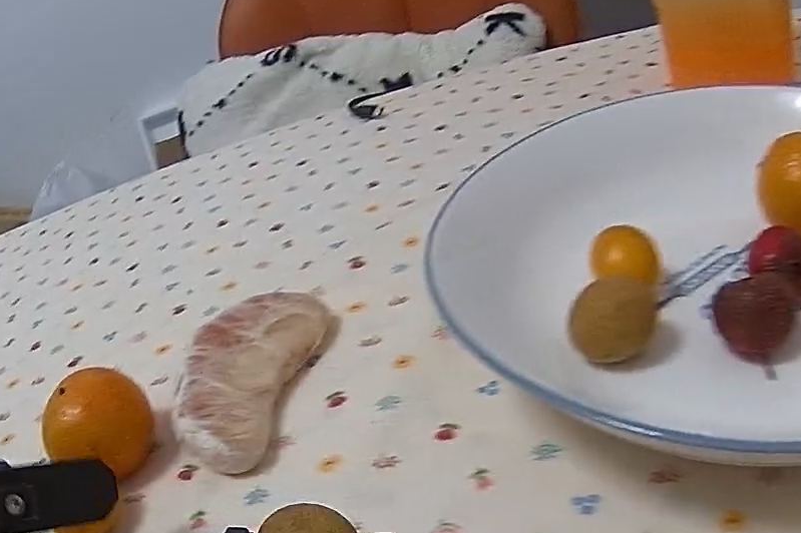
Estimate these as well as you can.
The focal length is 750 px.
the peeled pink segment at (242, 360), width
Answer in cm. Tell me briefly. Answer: About 3.9 cm across.
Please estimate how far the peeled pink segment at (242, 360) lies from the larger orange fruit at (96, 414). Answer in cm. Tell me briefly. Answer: About 5.6 cm.
